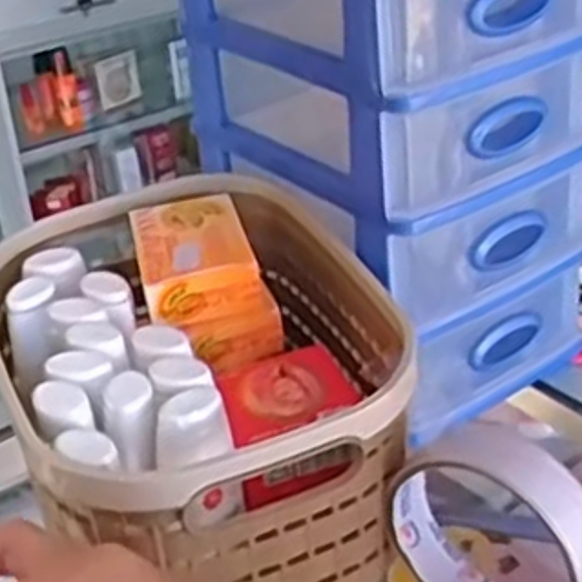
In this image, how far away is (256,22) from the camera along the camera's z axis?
1.715 ft

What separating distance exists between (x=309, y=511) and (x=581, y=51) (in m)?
0.25

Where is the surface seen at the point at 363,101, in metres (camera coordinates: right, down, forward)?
(0.031, -0.081, 0.457)

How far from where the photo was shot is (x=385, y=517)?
0.43 meters

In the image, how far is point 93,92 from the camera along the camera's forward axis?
1.89m

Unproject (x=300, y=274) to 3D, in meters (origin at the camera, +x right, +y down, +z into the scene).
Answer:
(0.005, -0.008, 0.544)

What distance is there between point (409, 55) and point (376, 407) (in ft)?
0.49

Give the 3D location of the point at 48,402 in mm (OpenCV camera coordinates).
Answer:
(-93, 42, 420)

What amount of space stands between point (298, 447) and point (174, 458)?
0.159ft

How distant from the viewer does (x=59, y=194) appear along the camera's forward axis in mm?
1927

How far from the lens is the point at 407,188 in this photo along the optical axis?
0.47m

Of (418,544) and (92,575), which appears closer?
(92,575)

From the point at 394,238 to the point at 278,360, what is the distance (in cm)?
7.6

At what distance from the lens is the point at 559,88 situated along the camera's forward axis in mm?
523

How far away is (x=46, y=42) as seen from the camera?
5.848ft

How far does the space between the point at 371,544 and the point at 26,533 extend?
0.15 meters

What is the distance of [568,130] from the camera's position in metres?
0.53

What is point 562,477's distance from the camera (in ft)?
1.29

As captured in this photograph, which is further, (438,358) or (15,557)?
(438,358)

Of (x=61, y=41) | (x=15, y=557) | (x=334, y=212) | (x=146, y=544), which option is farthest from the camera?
(x=61, y=41)

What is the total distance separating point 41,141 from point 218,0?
143.9 cm

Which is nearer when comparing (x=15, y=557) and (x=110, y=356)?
(x=15, y=557)

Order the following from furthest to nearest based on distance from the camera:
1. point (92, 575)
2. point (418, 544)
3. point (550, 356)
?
point (550, 356), point (418, 544), point (92, 575)
